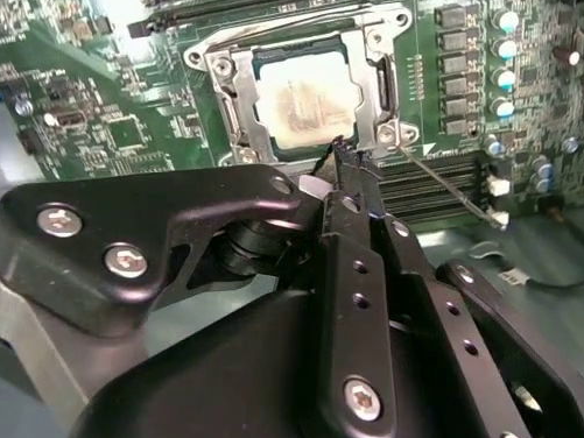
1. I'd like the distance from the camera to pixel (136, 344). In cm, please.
Its depth is about 7.1 cm.
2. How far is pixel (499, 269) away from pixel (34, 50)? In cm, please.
24.6 cm
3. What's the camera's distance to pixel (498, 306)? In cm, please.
Roughly 10.9 cm from the viewpoint.
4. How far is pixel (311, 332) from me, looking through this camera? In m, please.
About 0.077 m.
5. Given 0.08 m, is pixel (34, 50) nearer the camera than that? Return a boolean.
false
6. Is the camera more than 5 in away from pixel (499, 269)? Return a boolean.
true
